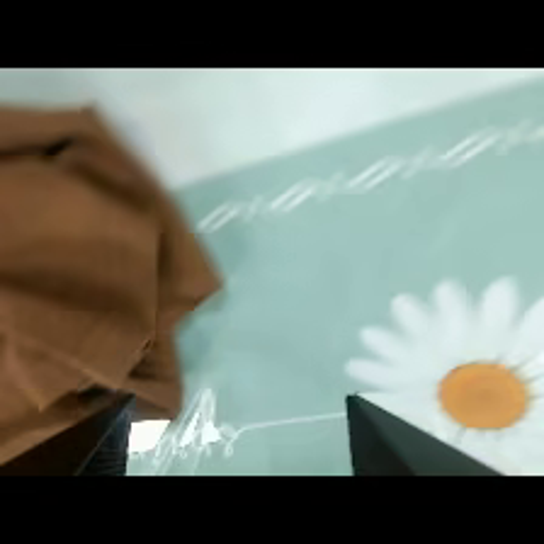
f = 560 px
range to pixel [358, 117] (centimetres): 23.0
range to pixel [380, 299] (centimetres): 26.3
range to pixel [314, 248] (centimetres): 26.0
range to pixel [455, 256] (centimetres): 24.5
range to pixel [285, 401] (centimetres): 30.5
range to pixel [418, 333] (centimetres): 26.6
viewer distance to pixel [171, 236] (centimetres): 26.9
